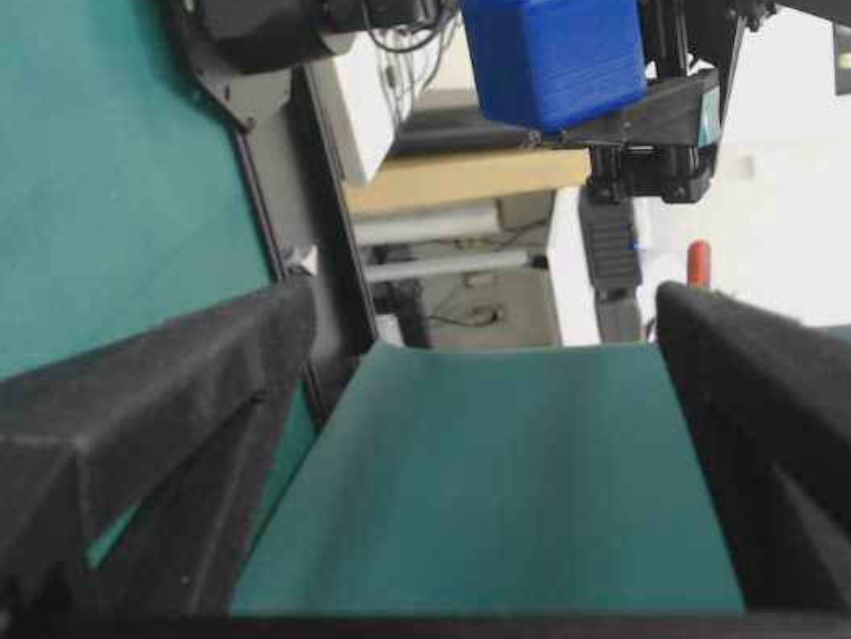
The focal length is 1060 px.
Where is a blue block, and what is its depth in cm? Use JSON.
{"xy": [555, 47], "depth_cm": 29.4}
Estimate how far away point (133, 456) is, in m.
0.094
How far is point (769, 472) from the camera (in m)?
0.128
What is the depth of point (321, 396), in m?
0.838
